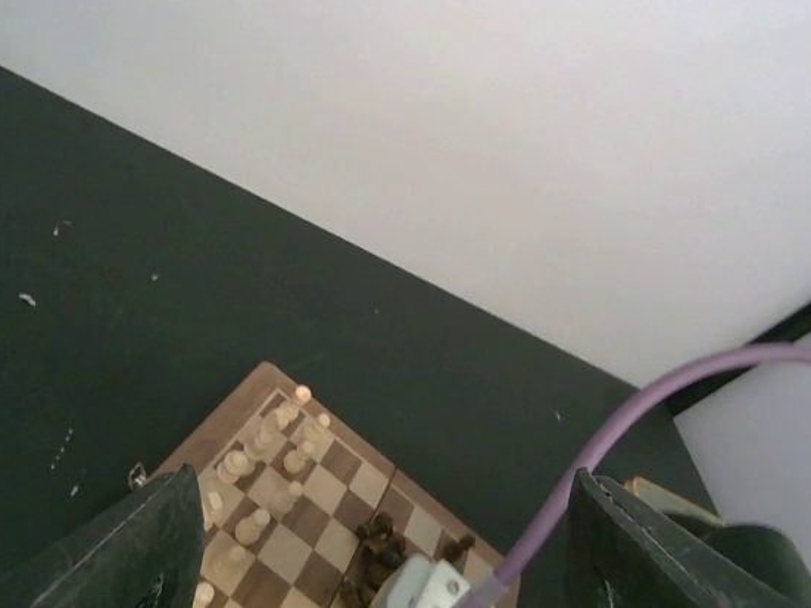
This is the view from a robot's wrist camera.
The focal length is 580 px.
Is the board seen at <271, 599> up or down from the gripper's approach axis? Down
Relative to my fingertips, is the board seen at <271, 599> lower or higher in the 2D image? Lower
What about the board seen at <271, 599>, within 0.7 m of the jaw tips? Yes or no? Yes
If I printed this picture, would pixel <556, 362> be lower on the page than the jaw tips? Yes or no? No
